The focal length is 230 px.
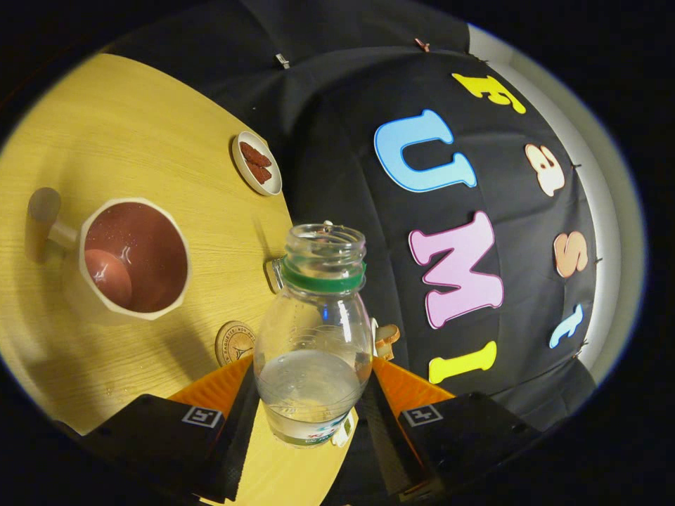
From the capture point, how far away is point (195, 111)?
380 mm

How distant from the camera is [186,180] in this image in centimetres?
30.5

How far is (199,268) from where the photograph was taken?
10.97 inches

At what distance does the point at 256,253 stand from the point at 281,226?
0.586ft

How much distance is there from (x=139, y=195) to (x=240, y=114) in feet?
2.602

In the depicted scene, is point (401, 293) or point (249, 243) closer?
point (249, 243)

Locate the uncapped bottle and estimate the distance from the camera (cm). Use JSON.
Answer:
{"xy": [313, 337], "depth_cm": 9.1}

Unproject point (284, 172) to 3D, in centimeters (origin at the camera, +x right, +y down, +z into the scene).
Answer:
(-17.0, -31.1, 71.2)

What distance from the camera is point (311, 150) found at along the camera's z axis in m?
0.690

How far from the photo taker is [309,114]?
0.691m

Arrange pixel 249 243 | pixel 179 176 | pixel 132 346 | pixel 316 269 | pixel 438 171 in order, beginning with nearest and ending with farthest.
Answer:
pixel 316 269, pixel 132 346, pixel 179 176, pixel 249 243, pixel 438 171

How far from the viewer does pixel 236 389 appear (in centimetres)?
8.6

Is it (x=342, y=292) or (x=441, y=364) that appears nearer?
(x=342, y=292)

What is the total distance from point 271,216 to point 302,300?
51.5 centimetres

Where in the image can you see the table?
[137, 126]

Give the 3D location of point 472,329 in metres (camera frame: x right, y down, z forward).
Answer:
(0.483, 0.298, 0.668)

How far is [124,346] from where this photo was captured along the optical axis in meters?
0.126

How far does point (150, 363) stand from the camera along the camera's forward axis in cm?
14.3

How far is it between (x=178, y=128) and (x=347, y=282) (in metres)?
0.480
